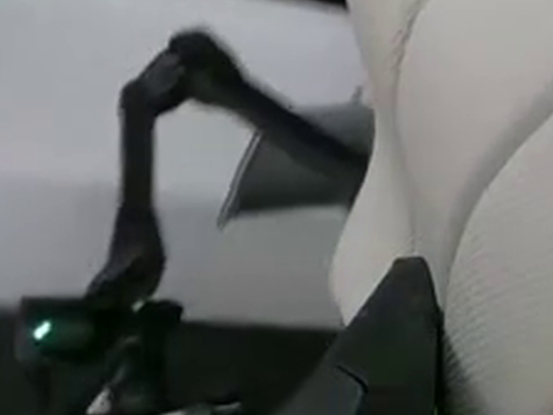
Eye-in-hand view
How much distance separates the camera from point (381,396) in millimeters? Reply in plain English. About 69 millimeters.
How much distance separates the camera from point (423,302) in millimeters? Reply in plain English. About 91 millimeters.
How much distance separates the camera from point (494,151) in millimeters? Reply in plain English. About 91 millimeters.
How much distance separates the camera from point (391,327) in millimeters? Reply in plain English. About 83 millimeters.
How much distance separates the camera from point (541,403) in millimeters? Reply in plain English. About 67 millimeters.
